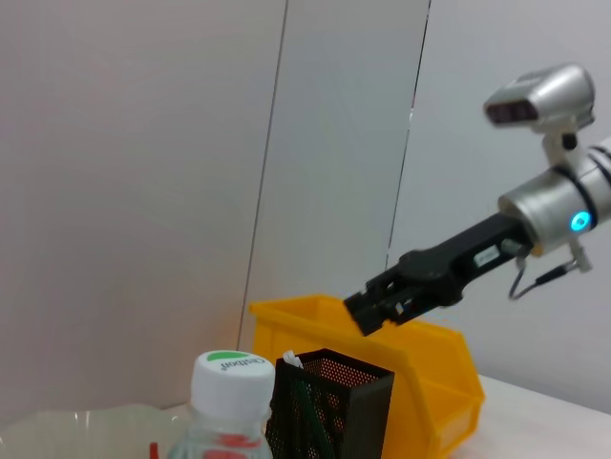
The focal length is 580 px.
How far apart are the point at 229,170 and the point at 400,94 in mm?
449

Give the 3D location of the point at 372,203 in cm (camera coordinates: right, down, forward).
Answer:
(11.9, -4.7, 94.4)

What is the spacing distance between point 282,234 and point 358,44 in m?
0.296

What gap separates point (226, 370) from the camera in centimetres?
21.8

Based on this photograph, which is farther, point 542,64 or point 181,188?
point 542,64

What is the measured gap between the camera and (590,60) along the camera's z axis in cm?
88.8

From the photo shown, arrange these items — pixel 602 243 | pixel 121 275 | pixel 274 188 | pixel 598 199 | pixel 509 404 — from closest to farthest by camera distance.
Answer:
1. pixel 598 199
2. pixel 121 275
3. pixel 274 188
4. pixel 509 404
5. pixel 602 243

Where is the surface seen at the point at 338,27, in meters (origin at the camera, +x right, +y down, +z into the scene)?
(0.051, -0.266, 0.760)

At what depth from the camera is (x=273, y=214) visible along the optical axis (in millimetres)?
705

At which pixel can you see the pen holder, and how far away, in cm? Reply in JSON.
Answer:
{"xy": [334, 405], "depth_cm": 43.0}

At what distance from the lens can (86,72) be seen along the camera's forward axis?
46.3cm

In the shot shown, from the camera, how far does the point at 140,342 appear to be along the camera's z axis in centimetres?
56.0

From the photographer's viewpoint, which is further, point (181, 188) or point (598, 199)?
point (181, 188)

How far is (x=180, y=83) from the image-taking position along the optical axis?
0.544 meters

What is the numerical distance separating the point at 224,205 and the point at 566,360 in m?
0.609

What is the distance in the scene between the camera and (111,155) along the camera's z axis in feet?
1.623

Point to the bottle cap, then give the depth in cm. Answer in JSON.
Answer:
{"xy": [233, 378], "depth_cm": 21.5}

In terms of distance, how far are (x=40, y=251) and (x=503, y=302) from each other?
732 millimetres

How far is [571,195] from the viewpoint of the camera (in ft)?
1.481
